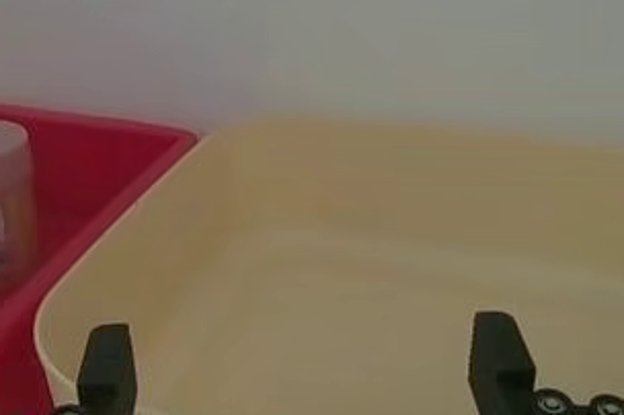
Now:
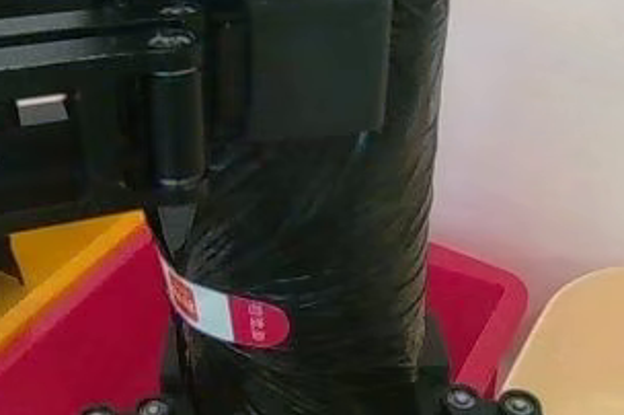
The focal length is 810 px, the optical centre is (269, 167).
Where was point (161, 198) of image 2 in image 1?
moved
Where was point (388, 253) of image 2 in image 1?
moved
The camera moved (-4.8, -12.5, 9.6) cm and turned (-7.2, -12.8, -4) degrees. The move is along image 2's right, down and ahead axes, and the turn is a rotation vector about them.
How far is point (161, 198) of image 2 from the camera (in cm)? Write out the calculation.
Same point in image 1: it moved, so can't triangulate
Estimated depth ~ 9.9 cm
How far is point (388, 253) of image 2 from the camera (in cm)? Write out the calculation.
Same point in image 1: it moved, so can't triangulate
Estimated depth ~ 13.2 cm
